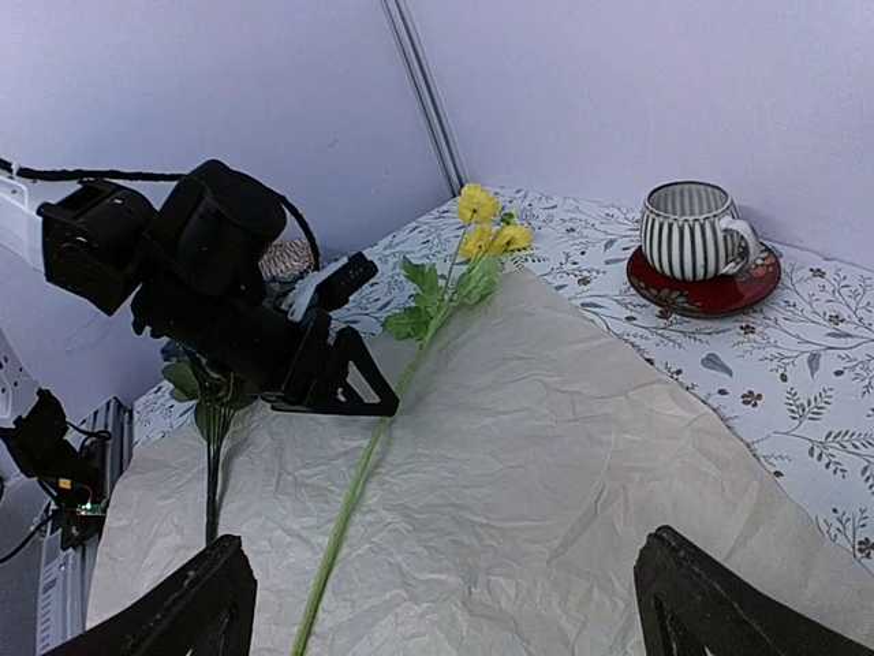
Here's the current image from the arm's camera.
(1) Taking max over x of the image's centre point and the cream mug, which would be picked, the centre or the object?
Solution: the object
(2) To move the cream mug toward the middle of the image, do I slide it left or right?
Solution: left
